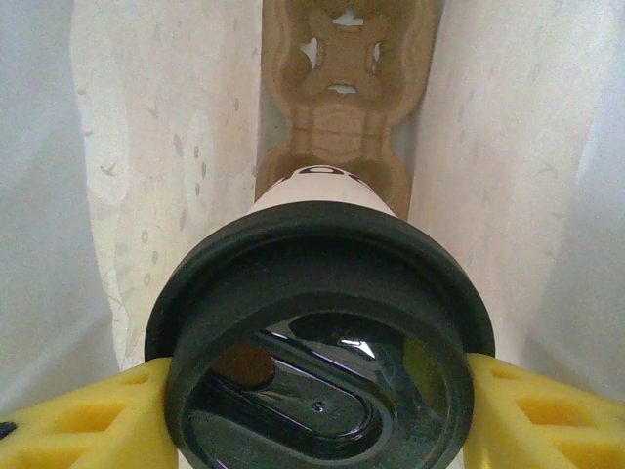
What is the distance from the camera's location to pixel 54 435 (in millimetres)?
62

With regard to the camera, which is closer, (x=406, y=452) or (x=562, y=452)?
(x=562, y=452)

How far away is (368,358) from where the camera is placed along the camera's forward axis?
0.254 ft

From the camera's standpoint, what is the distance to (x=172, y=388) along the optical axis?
74 millimetres

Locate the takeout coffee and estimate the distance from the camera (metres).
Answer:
[317,322], 0.075 metres

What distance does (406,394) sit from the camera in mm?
80

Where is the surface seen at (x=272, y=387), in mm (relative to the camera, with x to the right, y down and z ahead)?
(-9, 33, 82)

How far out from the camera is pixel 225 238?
0.261 ft

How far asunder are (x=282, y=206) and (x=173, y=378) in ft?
0.134

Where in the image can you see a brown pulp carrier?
(342,106)

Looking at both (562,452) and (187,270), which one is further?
(187,270)

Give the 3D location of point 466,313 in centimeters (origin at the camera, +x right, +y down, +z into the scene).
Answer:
(3.5, 1.8, 8.7)

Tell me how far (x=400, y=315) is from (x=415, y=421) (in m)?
0.030

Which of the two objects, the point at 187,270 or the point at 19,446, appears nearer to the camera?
the point at 19,446

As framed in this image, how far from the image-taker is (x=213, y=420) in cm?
7.9

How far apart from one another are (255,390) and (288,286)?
28 mm

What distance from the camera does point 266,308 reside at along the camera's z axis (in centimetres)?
6.8

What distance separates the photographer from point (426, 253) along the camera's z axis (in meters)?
0.081

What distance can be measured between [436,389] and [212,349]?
0.046m
